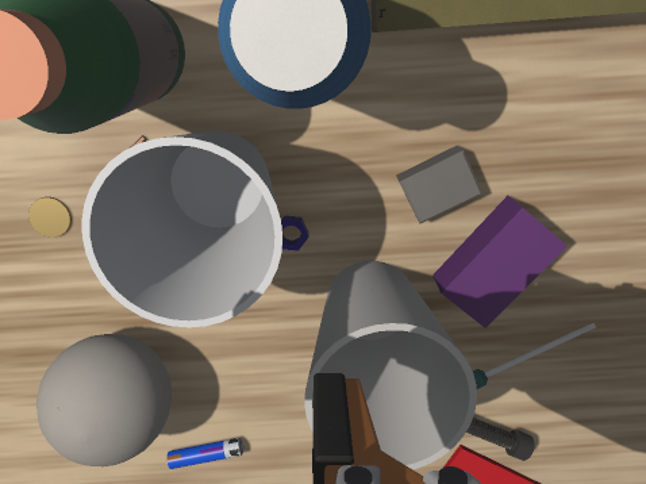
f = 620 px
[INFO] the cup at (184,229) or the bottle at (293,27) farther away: cup
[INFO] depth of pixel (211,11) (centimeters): 29.3
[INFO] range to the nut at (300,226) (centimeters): 32.0
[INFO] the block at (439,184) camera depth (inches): 12.0
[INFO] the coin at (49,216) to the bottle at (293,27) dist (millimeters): 220
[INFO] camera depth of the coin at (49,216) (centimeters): 32.3
